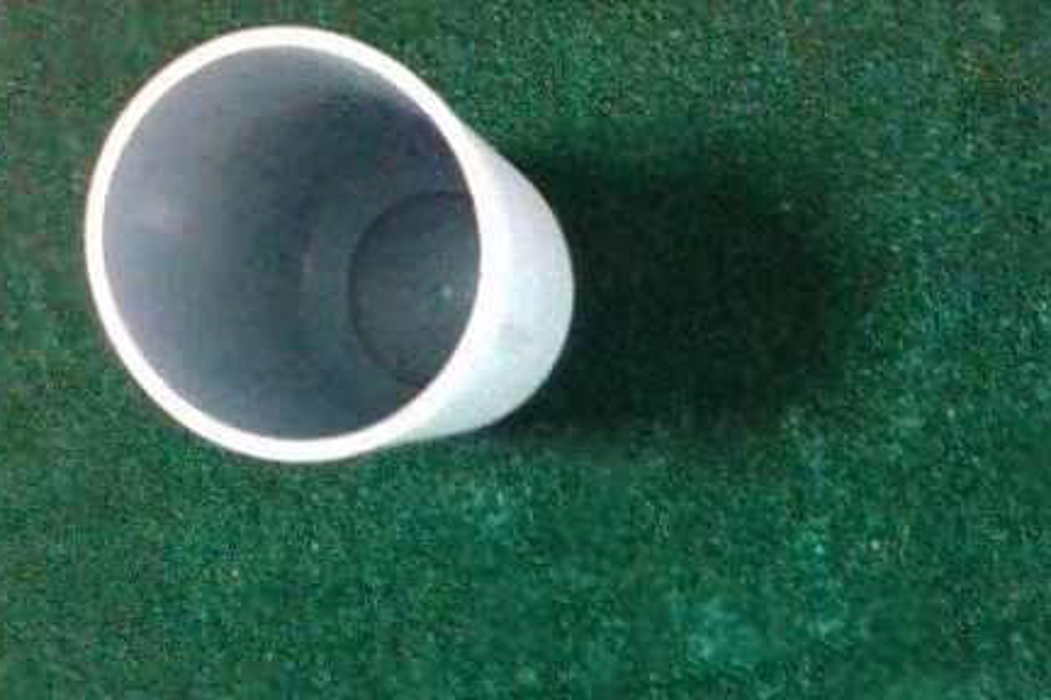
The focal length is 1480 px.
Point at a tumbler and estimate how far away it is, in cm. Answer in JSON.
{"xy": [322, 239], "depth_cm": 35.0}
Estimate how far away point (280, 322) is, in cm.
33.4
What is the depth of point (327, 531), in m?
0.373
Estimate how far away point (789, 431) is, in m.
0.364
